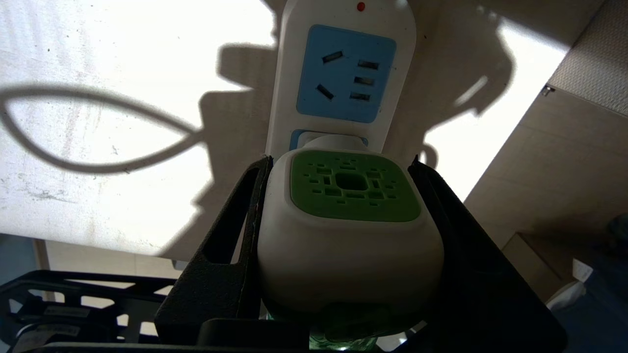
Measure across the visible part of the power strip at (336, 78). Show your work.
Real size ≈ 4.6 cm
Edges: (277, 71), (402, 86)
Apparent size = √((402 - 277)² + (86 - 71)²) = 126 px
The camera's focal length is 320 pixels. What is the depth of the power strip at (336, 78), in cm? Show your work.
Distance = focal length × real size / apparent size = 320 × 4.6 / 126 = 11.7 cm
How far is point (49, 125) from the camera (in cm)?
16.3
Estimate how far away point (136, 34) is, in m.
0.142
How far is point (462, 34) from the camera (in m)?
0.146
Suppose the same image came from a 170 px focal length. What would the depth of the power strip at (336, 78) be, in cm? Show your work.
Distance = focal length × real size / apparent size = 170 × 4.6 / 126 = 6.2 cm
